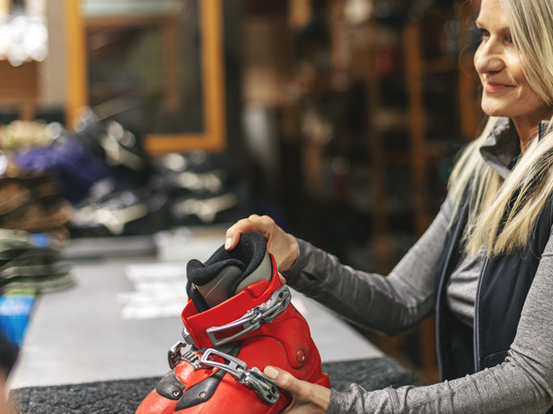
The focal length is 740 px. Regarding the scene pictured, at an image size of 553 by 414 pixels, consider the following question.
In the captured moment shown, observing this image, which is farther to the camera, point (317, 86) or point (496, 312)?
point (317, 86)

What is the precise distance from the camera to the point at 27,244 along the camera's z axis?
267 centimetres

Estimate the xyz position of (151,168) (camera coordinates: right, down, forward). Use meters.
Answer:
(-0.64, -0.20, 3.84)

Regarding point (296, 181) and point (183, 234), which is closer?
point (183, 234)

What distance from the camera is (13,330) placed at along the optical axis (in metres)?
2.26

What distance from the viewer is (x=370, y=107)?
5.80 meters

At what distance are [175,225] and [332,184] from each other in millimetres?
3643

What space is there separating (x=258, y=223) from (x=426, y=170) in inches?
146

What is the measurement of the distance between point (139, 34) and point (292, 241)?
3315 mm

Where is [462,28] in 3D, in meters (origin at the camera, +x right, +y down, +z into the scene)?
(1.04, -1.00, 4.09)

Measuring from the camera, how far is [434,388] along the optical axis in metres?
1.06

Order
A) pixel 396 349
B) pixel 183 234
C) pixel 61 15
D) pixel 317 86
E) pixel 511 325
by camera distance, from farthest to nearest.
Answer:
pixel 317 86 → pixel 396 349 → pixel 61 15 → pixel 183 234 → pixel 511 325

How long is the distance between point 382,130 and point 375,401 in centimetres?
470

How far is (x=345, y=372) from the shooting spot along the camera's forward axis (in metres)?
1.58

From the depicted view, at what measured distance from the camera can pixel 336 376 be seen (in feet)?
5.09

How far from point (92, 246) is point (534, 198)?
2.48m

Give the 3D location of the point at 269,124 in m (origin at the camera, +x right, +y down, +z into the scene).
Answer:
(-0.08, -1.00, 8.96)

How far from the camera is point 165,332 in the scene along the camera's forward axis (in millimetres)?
2035

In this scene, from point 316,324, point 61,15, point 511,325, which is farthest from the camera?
point 61,15

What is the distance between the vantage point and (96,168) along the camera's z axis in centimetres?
367

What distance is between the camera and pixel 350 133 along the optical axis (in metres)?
6.52

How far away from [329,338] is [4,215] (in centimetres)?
176
